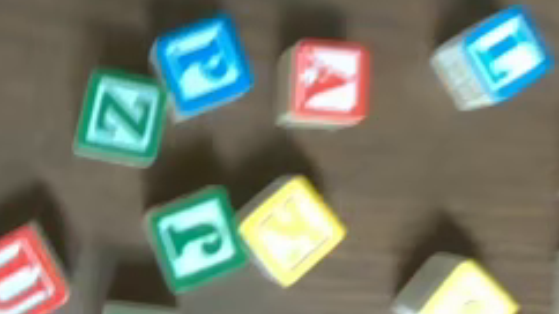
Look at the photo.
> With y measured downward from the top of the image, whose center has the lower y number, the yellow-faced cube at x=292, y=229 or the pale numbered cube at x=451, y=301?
The yellow-faced cube.
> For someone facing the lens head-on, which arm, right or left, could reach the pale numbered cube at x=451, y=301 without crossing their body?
Left.
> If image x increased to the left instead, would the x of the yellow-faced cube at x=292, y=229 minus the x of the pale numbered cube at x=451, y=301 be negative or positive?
Positive.
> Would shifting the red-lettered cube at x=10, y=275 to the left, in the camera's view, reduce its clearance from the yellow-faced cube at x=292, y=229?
No.
